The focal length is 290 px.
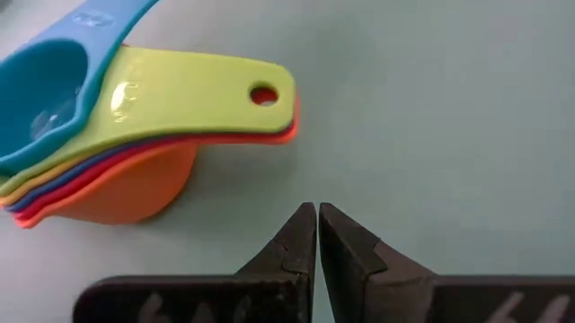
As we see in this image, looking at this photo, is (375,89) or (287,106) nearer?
(287,106)

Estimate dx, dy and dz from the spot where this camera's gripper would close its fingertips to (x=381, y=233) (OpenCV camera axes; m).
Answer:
(0.031, 0.012, 0.020)

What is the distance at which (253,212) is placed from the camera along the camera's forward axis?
14.6 cm

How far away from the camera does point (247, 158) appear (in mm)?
159

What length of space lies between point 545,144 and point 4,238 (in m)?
0.29

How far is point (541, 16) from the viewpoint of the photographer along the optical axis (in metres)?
0.15

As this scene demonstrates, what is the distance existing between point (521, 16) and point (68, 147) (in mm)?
223

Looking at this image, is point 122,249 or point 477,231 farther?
point 122,249

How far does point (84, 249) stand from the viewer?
0.16m

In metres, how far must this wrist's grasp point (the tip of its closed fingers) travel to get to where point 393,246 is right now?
0.04

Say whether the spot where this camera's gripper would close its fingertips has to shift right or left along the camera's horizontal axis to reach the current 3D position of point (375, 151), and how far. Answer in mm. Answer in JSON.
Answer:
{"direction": "right", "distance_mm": 32}

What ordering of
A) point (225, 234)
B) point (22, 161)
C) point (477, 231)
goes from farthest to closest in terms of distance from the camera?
point (225, 234) → point (477, 231) → point (22, 161)

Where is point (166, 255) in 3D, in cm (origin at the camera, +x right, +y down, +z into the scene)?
(-6.3, 4.6, 14.8)

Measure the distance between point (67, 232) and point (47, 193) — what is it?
74 millimetres

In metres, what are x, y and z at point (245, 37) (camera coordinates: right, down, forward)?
(-0.030, -0.085, 0.193)

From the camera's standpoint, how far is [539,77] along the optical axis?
0.461ft

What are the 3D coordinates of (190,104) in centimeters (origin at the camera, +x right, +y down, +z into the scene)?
(-3.6, -2.2, 10.4)

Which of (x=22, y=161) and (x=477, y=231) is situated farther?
(x=477, y=231)

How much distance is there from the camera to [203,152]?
16.6 centimetres

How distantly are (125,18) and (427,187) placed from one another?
150 millimetres

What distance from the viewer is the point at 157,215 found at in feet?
0.52

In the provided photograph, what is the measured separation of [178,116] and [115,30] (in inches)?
2.02

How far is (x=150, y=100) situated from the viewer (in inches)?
4.14

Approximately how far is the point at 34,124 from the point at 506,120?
219mm

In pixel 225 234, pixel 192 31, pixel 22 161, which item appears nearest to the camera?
pixel 22 161

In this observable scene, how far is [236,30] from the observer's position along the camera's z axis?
19.8 cm

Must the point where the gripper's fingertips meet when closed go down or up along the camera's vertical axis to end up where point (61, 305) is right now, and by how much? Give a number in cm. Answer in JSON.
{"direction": "down", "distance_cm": 5.4}
